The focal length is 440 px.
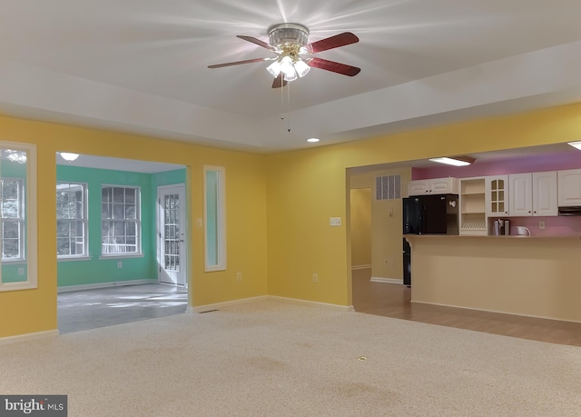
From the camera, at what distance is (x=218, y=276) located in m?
6.42

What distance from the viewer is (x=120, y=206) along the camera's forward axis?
9359 millimetres

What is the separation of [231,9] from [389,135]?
313cm

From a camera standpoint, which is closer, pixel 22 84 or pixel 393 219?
pixel 22 84

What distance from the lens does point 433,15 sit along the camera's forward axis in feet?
10.3

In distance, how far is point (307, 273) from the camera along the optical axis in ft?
21.5

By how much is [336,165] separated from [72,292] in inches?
220

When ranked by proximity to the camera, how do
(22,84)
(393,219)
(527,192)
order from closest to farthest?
(22,84) → (527,192) → (393,219)

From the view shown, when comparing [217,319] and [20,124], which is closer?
[20,124]

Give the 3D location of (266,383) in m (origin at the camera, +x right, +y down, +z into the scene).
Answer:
(-0.18, 1.32, 3.29)

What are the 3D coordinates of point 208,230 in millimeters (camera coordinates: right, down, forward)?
(-1226, 325, 6504)

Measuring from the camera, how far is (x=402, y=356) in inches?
155

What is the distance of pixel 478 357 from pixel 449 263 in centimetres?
257

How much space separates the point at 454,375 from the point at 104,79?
428cm

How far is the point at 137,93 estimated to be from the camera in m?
4.94

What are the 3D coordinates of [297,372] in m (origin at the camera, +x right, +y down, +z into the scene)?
(0.06, 1.33, 3.54)

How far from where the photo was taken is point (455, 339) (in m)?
4.49

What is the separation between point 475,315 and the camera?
18.5ft

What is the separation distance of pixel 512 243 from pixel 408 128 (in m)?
2.14

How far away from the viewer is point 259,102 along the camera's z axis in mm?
5348

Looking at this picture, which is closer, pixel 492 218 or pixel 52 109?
pixel 52 109

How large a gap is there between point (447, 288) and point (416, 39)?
3.98m

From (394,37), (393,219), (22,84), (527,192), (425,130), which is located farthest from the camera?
(393,219)
